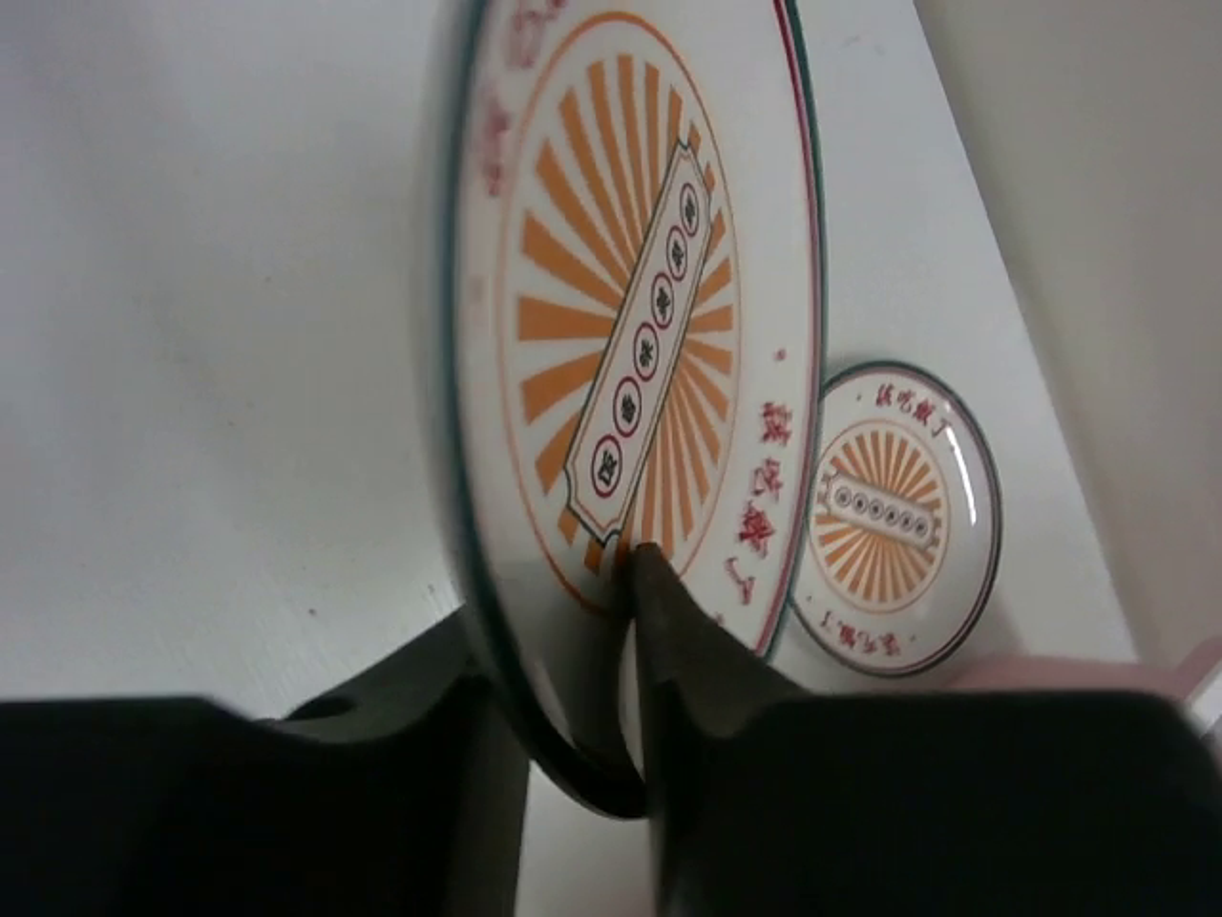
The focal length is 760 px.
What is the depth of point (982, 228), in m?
0.499
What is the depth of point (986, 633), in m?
0.477
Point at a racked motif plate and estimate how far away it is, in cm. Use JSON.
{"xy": [892, 587], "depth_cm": 43.7}
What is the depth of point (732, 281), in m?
0.189
